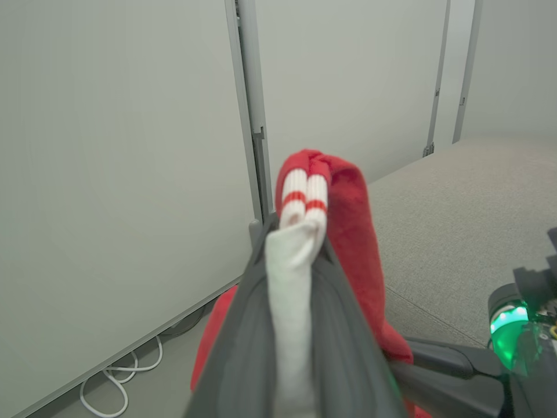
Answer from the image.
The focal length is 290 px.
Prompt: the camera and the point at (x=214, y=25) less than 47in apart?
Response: Yes.

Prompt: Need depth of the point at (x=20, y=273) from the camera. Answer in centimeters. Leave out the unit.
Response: 51.5

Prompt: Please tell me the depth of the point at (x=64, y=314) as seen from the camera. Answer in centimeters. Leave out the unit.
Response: 58.2

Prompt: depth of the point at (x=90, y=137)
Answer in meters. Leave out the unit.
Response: 0.520

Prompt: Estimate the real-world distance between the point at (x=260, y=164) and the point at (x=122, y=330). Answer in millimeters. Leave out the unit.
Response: 522

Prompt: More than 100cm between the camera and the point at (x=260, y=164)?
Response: No.

